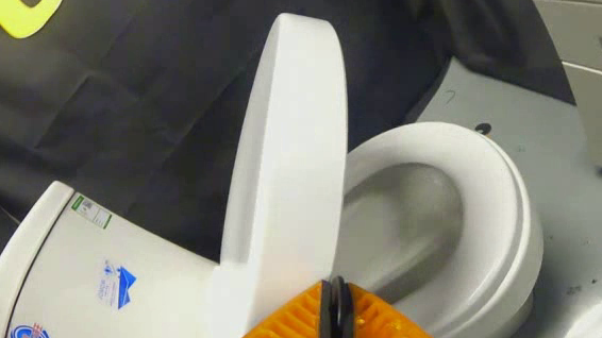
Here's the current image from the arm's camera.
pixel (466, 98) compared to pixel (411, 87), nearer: pixel (466, 98)
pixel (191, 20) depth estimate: 33.2 inches
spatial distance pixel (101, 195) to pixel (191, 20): 25.5 inches
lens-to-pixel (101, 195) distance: 37.6 inches
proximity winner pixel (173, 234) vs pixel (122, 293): pixel (122, 293)
